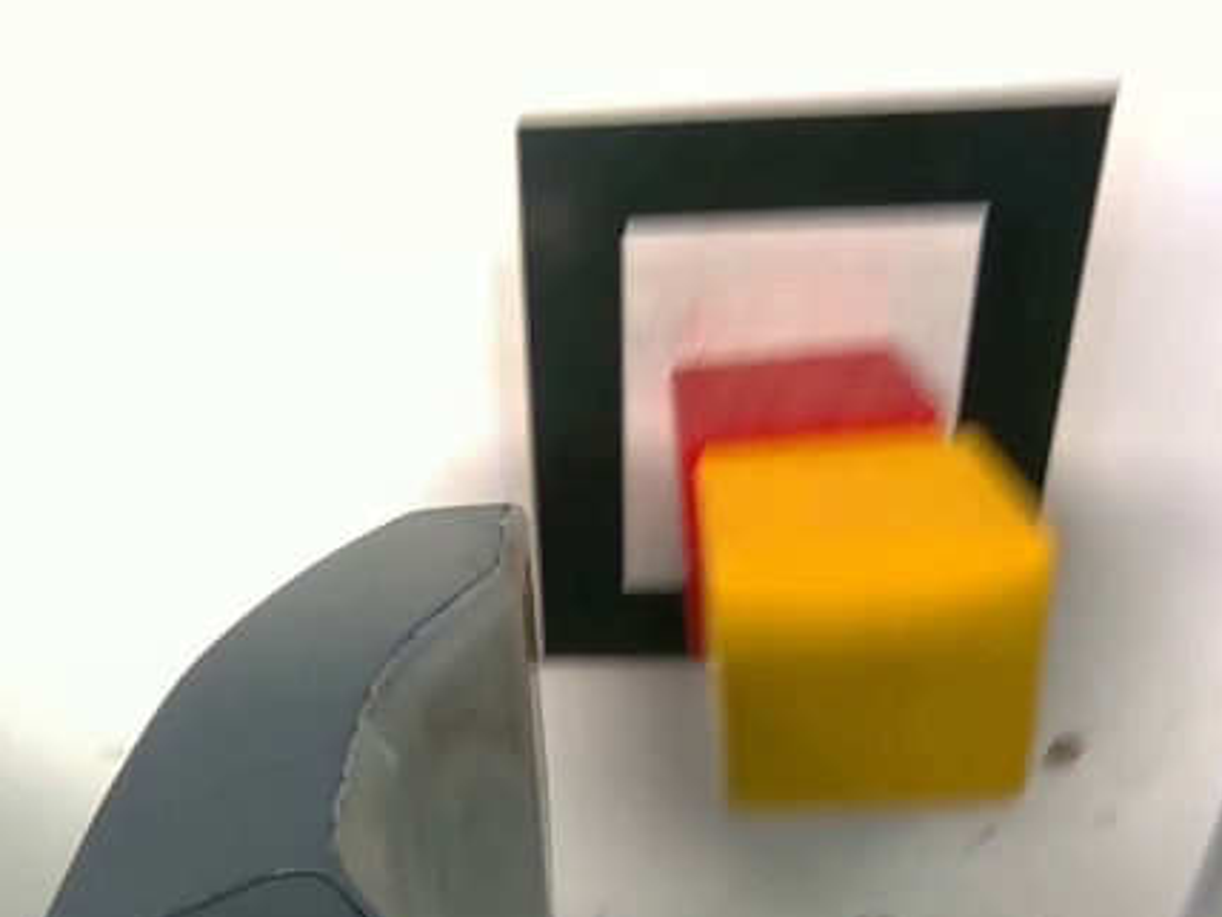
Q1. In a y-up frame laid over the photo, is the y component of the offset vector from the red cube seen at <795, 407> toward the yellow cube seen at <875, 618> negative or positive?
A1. negative

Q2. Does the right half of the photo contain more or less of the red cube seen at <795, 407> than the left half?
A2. more

